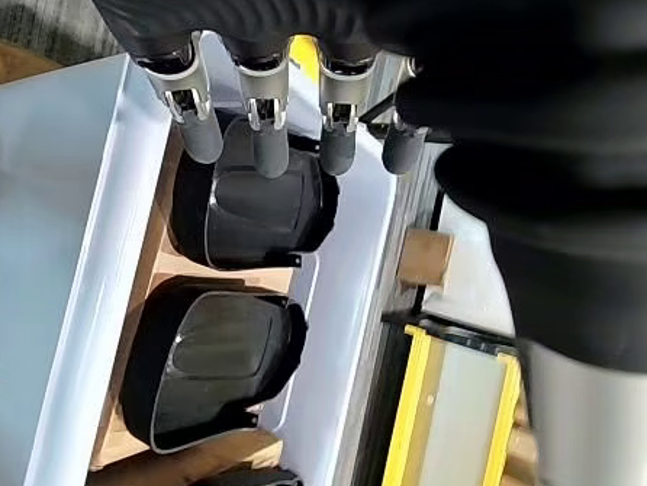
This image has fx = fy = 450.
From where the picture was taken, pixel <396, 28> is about 6.3 centimetres away.
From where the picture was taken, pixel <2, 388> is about 29.7 centimetres away.
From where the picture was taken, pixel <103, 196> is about 22.6 centimetres away.
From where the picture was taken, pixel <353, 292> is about 55.9 centimetres away.
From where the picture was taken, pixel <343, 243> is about 57.2 centimetres away.
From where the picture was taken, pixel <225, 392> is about 41.9 centimetres away.
